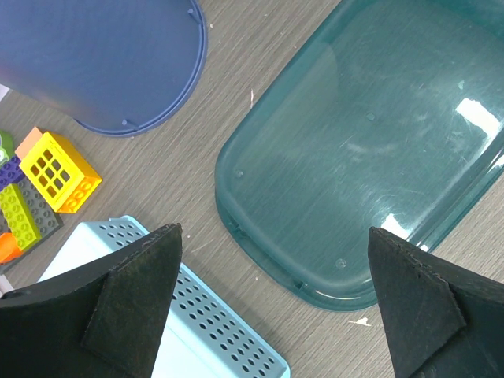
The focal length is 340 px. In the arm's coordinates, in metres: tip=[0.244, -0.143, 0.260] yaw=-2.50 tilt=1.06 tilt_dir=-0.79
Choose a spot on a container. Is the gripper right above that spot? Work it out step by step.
Container: pixel (398, 113)
Where the gripper would land: (321, 240)
Gap right in the picture ≈ 0.072 m
Gap up in the picture ≈ 0.108 m
Picture right, in the arm's axes = (cos(yaw), sin(yaw)) = (cos(-2.50), sin(-2.50)) = (-0.801, -0.598)
Picture up, in the arm's axes = (-sin(yaw), cos(yaw)) = (0.598, -0.801)
Move = gap right × picture right + gap up × picture up = 0.072 × (-0.801, -0.598) + 0.108 × (0.598, -0.801) = (0.007, -0.130) m
New position = tip + move = (0.244, -0.143) + (0.007, -0.130) = (0.251, -0.273) m
Length of the move = √(0.007² + (-0.130)²) = 0.130 m
Lined up (within 0.02 m)? 0.130 ≥ 0.02, so no
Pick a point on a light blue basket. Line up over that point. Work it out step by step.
Light blue basket: pixel (213, 348)
Where the gripper would land: (321, 240)
Gap right in the picture ≈ -0.106 m
Gap up in the picture ≈ -0.102 m
Picture right, in the arm's axes = (cos(yaw), sin(yaw)) = (cos(-2.50), sin(-2.50)) = (-0.801, -0.598)
Picture up, in the arm's axes = (-sin(yaw), cos(yaw)) = (0.598, -0.801)
Move = gap right × picture right + gap up × picture up = -0.106 × (-0.801, -0.598) + (-0.102) × (0.598, -0.801) = (0.024, 0.145) m
New position = tip + move = (0.244, -0.143) + (0.024, 0.145) = (0.268, 0.002) m
Length of the move = √(0.024² + 0.145²) = 0.147 m
Lined up already (within 0.02 m)? 0.147 ≥ 0.02, so no
